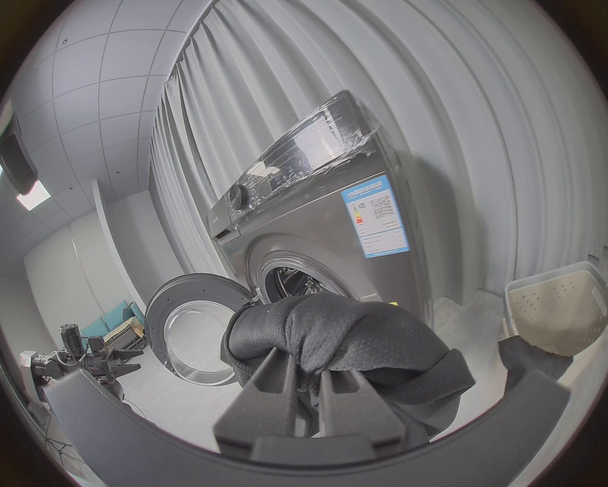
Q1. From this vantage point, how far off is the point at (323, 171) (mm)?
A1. 222

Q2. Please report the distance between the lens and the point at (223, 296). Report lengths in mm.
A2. 486

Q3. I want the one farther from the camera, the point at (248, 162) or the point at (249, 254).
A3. point at (248, 162)

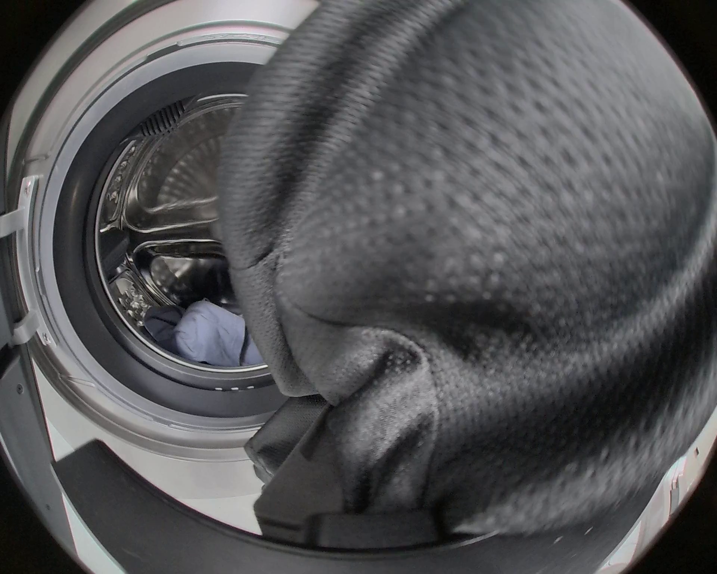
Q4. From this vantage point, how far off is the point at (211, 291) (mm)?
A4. 392

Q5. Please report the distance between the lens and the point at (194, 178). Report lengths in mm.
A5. 253

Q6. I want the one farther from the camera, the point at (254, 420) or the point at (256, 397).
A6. point at (256, 397)

